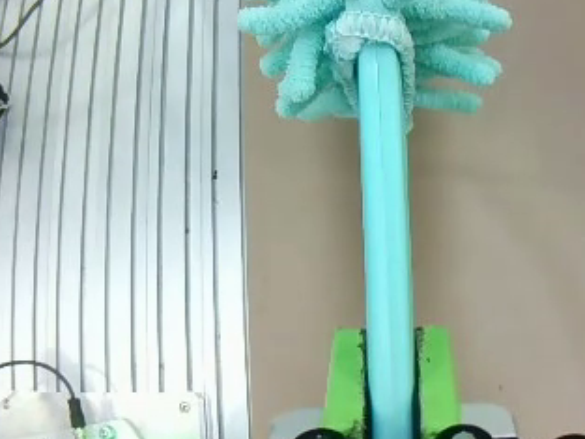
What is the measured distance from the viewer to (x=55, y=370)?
26.40 inches

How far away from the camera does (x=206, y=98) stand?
0.710m

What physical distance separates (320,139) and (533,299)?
202 mm

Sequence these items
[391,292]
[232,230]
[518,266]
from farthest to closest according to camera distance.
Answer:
[232,230]
[518,266]
[391,292]

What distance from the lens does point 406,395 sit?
13.1 centimetres

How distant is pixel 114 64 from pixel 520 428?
0.576 metres

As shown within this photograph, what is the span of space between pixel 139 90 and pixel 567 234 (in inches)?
19.08

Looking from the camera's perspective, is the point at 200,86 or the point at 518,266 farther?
the point at 200,86

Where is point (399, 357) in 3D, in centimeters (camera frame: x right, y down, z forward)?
(2.1, 2.8, 13.3)

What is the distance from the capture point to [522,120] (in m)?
0.485

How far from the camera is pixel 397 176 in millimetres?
139

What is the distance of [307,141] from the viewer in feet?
1.708

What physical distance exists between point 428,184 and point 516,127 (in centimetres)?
8.0

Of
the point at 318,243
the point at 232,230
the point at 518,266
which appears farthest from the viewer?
the point at 232,230

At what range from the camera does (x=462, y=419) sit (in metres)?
0.118

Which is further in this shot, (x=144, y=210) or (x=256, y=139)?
(x=144, y=210)

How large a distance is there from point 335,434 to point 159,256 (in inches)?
23.08

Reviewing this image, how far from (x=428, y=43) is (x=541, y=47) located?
384mm

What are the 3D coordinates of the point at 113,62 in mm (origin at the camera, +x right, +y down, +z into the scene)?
(-209, -178, 747)

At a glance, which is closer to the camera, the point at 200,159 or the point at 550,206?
the point at 550,206

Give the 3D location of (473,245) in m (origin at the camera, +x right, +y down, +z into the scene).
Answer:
(0.130, 0.020, 0.474)

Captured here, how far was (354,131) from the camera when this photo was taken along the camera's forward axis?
1.685ft

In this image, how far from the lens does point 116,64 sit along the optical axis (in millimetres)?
746
